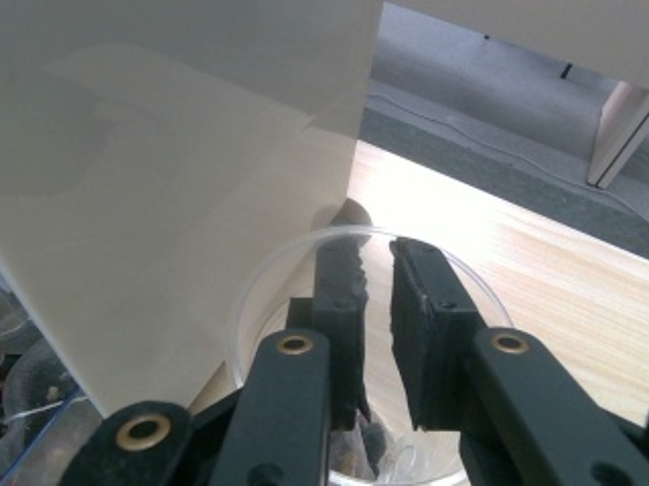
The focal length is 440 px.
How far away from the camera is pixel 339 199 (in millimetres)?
249

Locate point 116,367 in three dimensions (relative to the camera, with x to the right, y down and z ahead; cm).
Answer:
(-5.0, 3.0, 10.6)

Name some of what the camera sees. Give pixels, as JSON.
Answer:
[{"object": "clear round cup", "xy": [254, 304]}]

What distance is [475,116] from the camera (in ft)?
5.13

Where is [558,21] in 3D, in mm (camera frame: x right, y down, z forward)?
(629, -596, 1161)

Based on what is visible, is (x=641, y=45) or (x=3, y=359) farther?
(x=641, y=45)

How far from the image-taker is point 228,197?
0.12 m

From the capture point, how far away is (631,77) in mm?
1163

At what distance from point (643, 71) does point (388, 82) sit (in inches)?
31.73

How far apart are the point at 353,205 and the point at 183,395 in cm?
15.4

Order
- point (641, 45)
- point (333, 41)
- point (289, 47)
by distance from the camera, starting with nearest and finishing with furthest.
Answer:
1. point (289, 47)
2. point (333, 41)
3. point (641, 45)

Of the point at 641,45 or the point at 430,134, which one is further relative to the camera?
the point at 430,134

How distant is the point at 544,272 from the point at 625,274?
0.05m

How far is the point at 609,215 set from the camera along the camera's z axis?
1297mm

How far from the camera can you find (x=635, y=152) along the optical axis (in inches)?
58.65

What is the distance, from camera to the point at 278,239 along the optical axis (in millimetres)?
182

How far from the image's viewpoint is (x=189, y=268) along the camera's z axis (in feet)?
0.39

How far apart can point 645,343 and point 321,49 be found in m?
0.22
